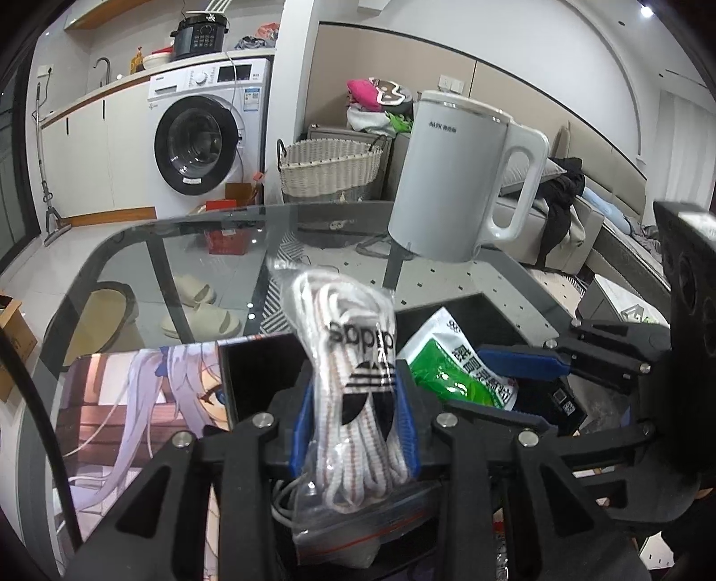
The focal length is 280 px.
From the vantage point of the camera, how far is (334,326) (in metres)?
0.100

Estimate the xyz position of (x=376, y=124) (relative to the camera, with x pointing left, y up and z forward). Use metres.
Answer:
(-0.100, 0.879, 1.197)

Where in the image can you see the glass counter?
(134, 250)

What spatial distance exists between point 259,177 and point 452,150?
952 mm

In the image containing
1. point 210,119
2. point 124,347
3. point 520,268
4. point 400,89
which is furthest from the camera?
point 400,89

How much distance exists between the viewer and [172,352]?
189 mm

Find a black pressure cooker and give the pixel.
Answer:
[199, 38]

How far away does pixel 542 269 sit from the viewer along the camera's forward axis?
1420 mm

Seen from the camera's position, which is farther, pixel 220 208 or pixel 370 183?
pixel 370 183

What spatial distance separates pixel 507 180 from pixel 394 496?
1426 mm

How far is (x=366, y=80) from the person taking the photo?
46.12 inches

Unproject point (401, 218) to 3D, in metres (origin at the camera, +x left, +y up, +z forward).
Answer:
(-0.064, 0.112, 0.378)

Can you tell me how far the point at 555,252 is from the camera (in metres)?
1.294

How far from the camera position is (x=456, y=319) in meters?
0.179

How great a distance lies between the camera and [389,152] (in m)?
1.256

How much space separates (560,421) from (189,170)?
143.5cm

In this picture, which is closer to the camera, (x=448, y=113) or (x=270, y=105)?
(x=448, y=113)

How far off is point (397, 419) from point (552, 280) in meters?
1.759

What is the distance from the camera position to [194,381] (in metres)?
0.175
